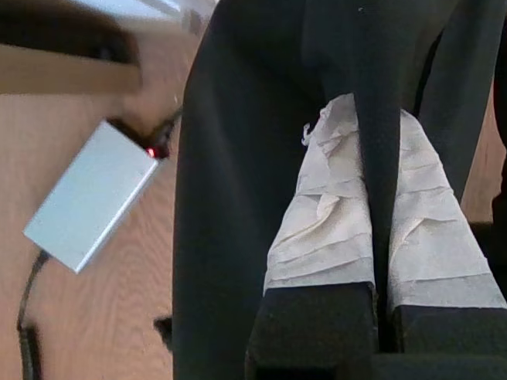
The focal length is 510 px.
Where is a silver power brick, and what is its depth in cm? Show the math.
Location: (88, 195)
Opposite edges: (49, 255), (133, 140)
Size in the image = √((133 − 49)² + (255 − 140)²) = 142 px
Real size ≈ 21.1 cm
Distance from the camera = focal length × real size / size in the image = 510 × 21.1 / 142 = 75.8 cm
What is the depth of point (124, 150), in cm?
71.3
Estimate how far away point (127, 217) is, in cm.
77.5
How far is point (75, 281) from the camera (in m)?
0.783
